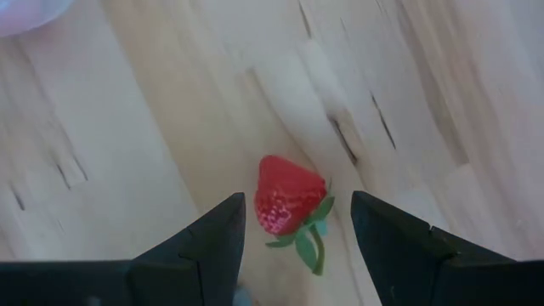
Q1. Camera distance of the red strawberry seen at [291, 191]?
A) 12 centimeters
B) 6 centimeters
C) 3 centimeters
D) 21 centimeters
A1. A)

